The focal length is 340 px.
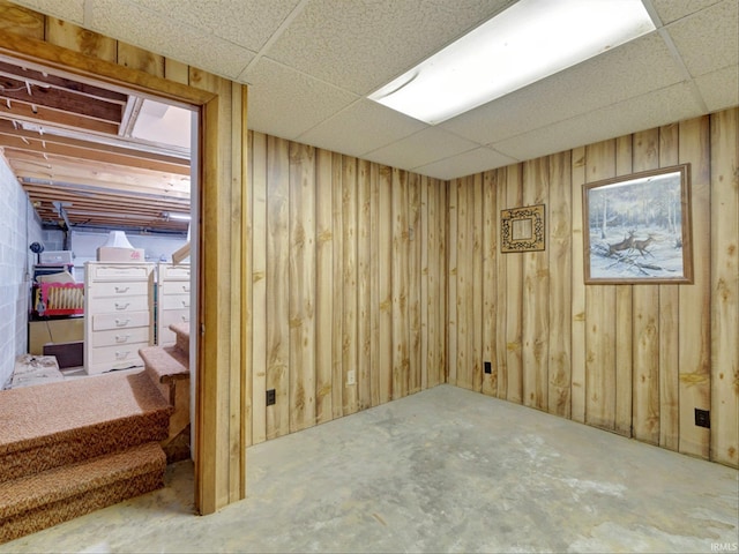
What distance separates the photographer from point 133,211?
6.33 metres

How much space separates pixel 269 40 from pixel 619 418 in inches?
133

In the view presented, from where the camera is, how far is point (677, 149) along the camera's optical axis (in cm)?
238

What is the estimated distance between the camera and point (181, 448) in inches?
89.5

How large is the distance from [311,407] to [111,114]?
2699 millimetres

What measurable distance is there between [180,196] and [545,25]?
4740 millimetres

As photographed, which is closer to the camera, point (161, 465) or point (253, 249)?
point (161, 465)

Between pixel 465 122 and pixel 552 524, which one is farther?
pixel 465 122

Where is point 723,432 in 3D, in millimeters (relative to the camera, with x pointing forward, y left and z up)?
(2211, -2270, -996)

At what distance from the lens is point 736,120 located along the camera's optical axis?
2.17 meters

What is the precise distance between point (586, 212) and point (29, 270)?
7176mm

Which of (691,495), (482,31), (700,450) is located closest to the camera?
(482,31)

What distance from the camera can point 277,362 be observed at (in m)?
2.64

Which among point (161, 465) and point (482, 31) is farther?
point (161, 465)

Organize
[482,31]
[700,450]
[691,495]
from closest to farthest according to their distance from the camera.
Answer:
1. [482,31]
2. [691,495]
3. [700,450]

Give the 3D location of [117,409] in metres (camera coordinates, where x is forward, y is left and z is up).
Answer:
(2.13, 1.56, -0.82)

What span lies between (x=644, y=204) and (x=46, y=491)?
156 inches

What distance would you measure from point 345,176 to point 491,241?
161 cm

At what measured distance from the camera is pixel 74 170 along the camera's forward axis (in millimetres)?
3867

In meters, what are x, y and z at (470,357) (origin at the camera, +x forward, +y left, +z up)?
(3.70, -1.08, -0.86)

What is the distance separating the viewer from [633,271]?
2.58m

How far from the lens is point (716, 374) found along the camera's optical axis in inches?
88.4

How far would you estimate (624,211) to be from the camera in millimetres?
2627
